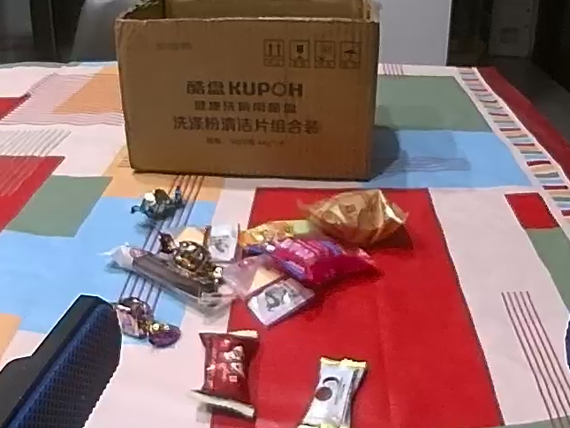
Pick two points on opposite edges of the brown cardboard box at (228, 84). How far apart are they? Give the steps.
Actual size ~ 22.9 cm
Endpoints: (120, 83), (375, 86)
Apparent size = sqrt((375 - 120)**2 + (86 - 83)**2) = 255 px
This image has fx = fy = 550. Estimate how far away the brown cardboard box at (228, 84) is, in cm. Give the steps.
Distance = focal length * actual size / apparent size = 550 * 22.9 / 255 = 49.4 cm
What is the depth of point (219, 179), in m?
0.499
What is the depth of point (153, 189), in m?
0.476
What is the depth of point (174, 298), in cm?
34.3
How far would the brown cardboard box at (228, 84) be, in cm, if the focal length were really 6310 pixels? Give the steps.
Distance = focal length * actual size / apparent size = 6310 * 22.9 / 255 = 566.7 cm
